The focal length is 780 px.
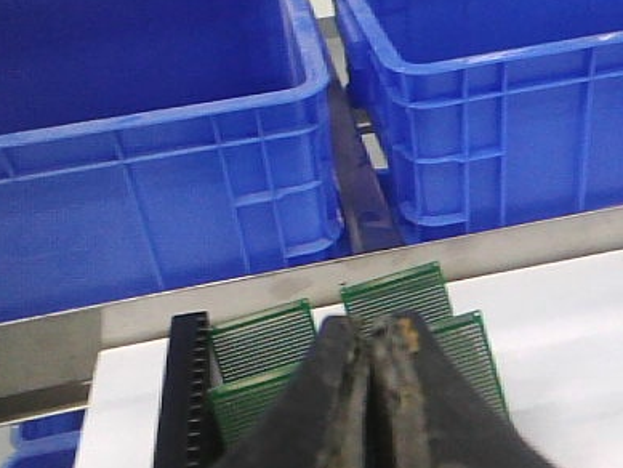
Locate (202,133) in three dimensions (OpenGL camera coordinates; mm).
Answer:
(-71, 66, -517)

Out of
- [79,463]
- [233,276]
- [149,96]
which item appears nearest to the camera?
[79,463]

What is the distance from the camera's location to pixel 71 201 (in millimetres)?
538

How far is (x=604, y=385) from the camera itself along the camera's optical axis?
0.482 metres

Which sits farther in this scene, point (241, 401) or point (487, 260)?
point (487, 260)

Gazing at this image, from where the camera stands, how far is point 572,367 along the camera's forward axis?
1.639 ft

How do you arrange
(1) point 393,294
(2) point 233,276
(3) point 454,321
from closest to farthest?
(3) point 454,321
(1) point 393,294
(2) point 233,276

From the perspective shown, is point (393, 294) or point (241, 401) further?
point (393, 294)

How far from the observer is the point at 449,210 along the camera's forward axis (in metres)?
0.590

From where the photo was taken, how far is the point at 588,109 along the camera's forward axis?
547 millimetres

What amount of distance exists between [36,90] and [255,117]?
0.377m

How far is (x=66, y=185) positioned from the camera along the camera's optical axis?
529mm

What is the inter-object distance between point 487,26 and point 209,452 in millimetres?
594

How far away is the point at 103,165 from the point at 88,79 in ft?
1.017

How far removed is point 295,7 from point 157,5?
20.0 cm

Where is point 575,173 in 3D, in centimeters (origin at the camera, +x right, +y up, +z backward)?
(20.1, 4.5, -58.4)

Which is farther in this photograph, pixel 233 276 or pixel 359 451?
pixel 233 276

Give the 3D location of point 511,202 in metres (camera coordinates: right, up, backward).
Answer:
(0.153, 0.024, -0.592)

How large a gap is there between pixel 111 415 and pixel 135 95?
388mm

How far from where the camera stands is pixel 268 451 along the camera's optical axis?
0.082 metres

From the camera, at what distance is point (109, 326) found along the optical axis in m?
0.594

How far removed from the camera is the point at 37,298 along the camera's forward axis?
0.587 metres

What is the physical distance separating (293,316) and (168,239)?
6.22 inches
